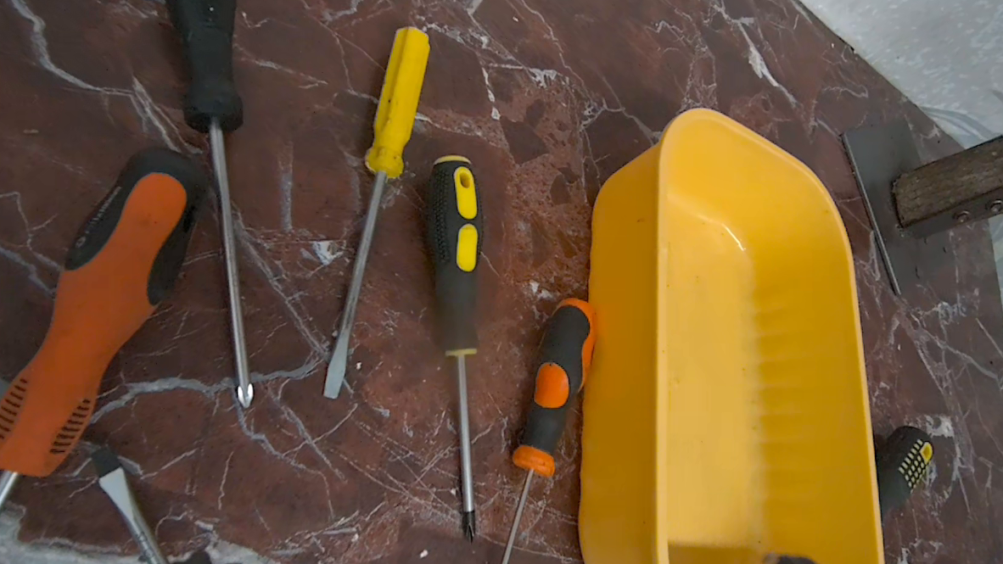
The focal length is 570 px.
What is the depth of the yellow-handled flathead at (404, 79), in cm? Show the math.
Real span ≈ 6.7 cm
Edges: (382, 172), (416, 29)
Span in pixels = √((416 − 382)² + (172 − 29)²) = 147 px
Distance = focal length × real span ÷ span in pixels = 570 × 6.7 ÷ 147 = 26.0 cm
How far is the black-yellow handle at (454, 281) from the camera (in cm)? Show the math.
Real span ≈ 8.2 cm
Edges: (451, 156), (456, 354)
Span in pixels = √((456 − 451)² + (354 − 156)²) = 198 px
Distance = focal length × real span ÷ span in pixels = 570 × 8.2 ÷ 198 = 23.6 cm
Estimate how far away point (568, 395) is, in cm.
26.5
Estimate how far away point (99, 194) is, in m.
0.202
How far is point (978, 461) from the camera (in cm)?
52.2
